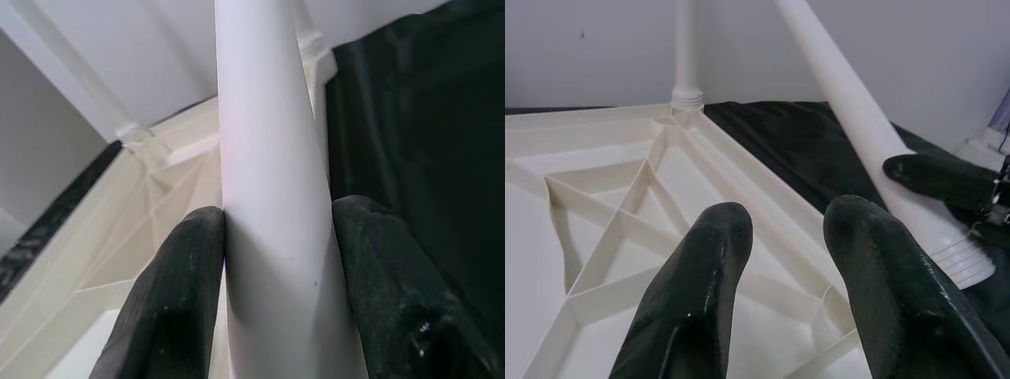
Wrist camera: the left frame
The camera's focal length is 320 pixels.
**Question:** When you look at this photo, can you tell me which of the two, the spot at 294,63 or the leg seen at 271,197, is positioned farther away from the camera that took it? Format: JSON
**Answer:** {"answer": "spot at 294,63"}

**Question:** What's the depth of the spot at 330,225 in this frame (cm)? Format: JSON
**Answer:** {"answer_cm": 8.6}

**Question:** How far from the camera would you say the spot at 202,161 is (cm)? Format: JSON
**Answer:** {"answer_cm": 35.7}

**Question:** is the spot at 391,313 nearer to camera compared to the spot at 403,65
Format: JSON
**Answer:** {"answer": true}

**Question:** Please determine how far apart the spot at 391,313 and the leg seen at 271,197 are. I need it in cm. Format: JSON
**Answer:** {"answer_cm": 4.0}

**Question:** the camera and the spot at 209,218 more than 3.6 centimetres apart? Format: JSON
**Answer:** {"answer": true}

